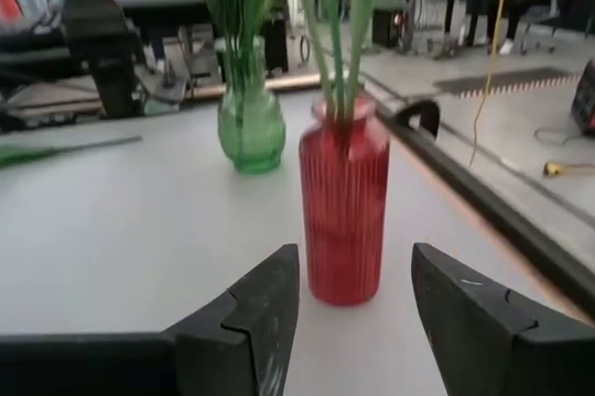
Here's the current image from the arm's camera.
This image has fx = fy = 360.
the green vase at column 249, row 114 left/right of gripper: left
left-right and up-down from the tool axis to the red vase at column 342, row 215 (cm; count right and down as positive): (0.1, 2.5)
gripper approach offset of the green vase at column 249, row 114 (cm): 28.0
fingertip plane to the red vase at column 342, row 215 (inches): 3.6
